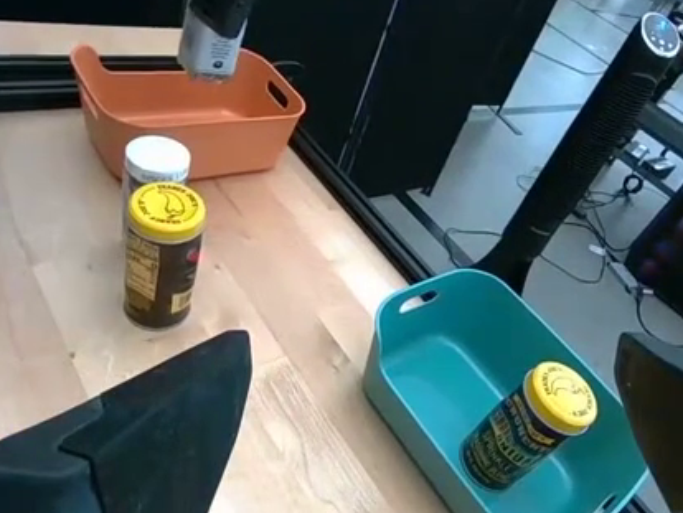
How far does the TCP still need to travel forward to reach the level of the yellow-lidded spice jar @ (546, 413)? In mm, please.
187 millimeters
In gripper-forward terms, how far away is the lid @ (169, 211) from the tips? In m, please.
0.243 meters
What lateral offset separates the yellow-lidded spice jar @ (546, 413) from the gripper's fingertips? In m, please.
0.093 meters to the right
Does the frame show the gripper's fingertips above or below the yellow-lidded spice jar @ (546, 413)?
above
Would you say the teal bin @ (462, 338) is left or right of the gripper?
right
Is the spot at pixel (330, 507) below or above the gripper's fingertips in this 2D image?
below
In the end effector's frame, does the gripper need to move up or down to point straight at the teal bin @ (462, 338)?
down
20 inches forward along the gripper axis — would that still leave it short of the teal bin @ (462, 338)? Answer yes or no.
no
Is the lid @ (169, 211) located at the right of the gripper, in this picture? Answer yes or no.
no
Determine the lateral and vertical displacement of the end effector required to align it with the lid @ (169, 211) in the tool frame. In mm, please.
152 millimeters to the left; 39 millimeters down
